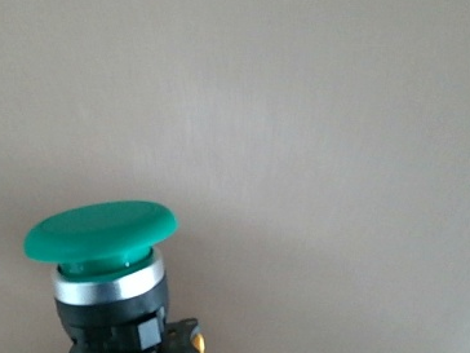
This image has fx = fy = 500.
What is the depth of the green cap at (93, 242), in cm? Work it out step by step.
Physical size: about 3.9 cm
Edge pixels: (26, 253), (173, 230)
Size in pixels = sqrt((173 - 26)^2 + (253 - 230)^2) = 149 px
Distance from the camera = focal length * physical size / size in pixels = 500 * 3.9 / 149 = 13.1 cm
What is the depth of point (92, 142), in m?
0.246
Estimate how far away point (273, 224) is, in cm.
25.0
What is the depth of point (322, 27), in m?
0.241
